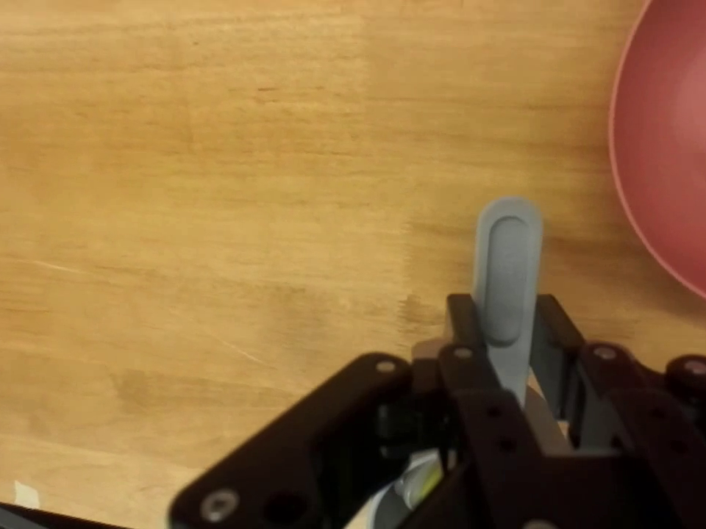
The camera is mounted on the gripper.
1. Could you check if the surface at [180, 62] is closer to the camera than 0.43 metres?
yes
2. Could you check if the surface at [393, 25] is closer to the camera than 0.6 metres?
yes
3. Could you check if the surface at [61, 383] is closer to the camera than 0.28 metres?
no
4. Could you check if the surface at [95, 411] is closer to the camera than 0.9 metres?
yes
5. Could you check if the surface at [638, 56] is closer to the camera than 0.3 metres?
yes
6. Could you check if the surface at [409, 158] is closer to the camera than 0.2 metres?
no
